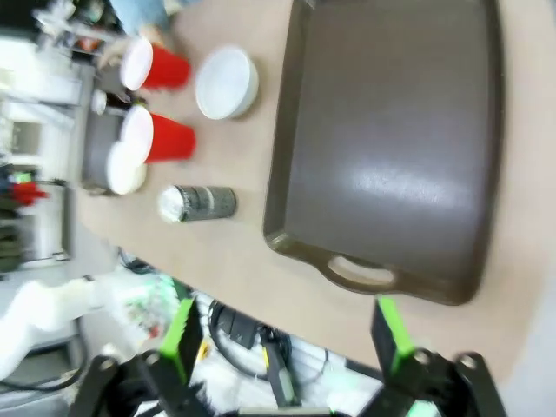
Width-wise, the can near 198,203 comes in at 48 mm.
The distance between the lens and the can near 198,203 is 429 mm.
